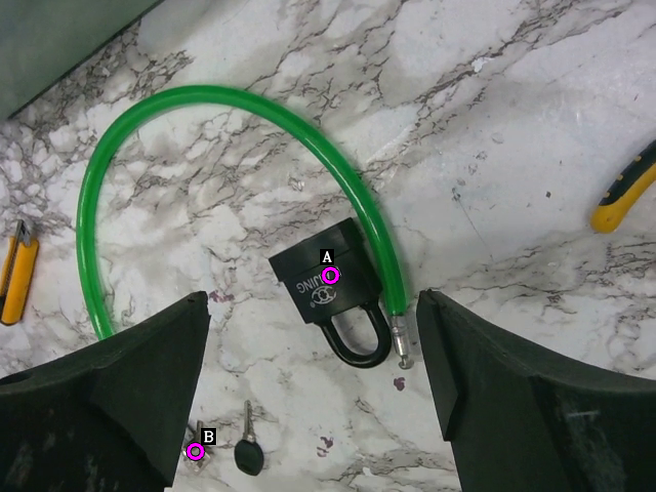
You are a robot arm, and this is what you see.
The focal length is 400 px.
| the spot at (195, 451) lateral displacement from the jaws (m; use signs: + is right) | -0.116 |
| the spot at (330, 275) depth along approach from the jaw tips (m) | 0.055 |
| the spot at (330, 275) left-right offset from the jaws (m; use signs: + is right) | 0.006 |
